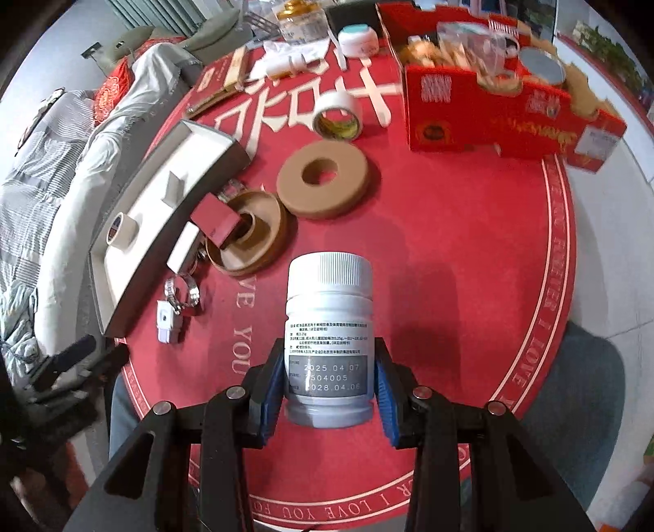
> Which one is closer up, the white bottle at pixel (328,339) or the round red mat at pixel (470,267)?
The white bottle, it seems.
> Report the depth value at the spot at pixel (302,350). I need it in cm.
About 9.5cm from the camera.
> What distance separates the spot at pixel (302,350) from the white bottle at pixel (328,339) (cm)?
approx 1.2cm
